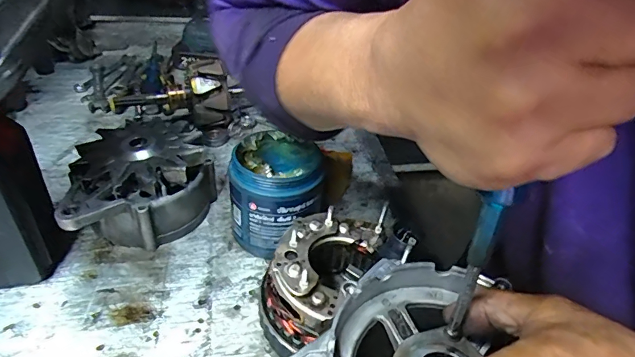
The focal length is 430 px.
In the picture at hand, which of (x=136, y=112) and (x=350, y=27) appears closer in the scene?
(x=350, y=27)

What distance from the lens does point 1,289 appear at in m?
0.383

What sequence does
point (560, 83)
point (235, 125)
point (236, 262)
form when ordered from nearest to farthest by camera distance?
1. point (560, 83)
2. point (236, 262)
3. point (235, 125)

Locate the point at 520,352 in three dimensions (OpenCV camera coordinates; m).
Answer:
(0.081, 0.069, 0.172)

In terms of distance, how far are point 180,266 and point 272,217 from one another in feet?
0.352

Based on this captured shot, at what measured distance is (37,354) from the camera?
1.124 ft

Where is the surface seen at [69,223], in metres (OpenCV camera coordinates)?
(-0.216, 0.039, 0.376)

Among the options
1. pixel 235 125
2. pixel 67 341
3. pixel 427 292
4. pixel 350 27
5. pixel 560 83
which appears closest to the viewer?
pixel 560 83

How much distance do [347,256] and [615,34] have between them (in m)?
0.310

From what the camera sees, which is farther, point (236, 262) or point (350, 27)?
point (236, 262)

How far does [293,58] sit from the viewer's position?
0.858 ft

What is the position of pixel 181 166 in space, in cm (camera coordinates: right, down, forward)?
(-13.2, -1.1, 41.7)

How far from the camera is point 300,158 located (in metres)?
0.461

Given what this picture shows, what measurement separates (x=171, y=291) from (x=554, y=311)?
0.318m

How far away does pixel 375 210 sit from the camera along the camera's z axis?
1.674ft

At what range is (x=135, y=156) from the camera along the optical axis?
0.426 m

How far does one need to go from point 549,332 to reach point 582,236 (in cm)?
7.5

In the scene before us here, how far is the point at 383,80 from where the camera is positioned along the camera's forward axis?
191 millimetres

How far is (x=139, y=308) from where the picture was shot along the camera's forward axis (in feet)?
1.255

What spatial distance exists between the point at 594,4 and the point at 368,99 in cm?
10.2

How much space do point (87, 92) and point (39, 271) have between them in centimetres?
37.1

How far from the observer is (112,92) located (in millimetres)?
680
